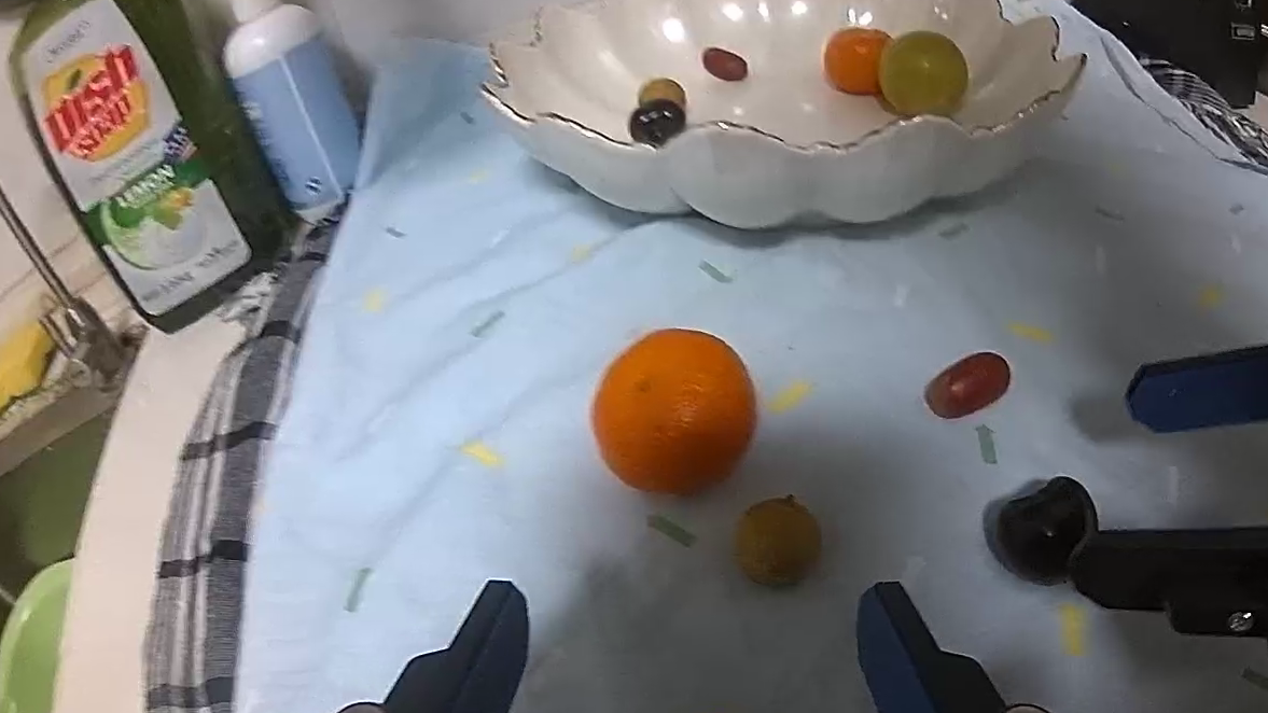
### To get the dark cherry at pixel x=1043, y=530 more centred, should the arm rotate the camera a bit right?
yes

### If someone accidentally deleted half the image and the white pump bottle at pixel x=283, y=89 survived, which half went, left or right?
right

### A time-of-flight sensor at the camera times light round trips. Which gives the longer round trip: the dark cherry at pixel x=1043, y=530 or the white pump bottle at pixel x=283, y=89?
the white pump bottle

### Advising a photographer using on-camera flash on two matching objects: which risks being overexposed, the white pump bottle at pixel x=283, y=89 or the small brown fruit at pixel x=778, y=542?
the small brown fruit

### A point further along the ray from the small brown fruit at pixel x=778, y=542 past the dark cherry at pixel x=1043, y=530 lies on which side of the dark cherry at pixel x=1043, y=530, left or right?
right

### Calling sorted(objects, key=lambda o: o.y) on pixel coordinates with y pointing down, which is last, the small brown fruit at pixel x=778, y=542 or the red grape tomato at pixel x=966, y=385?
the small brown fruit

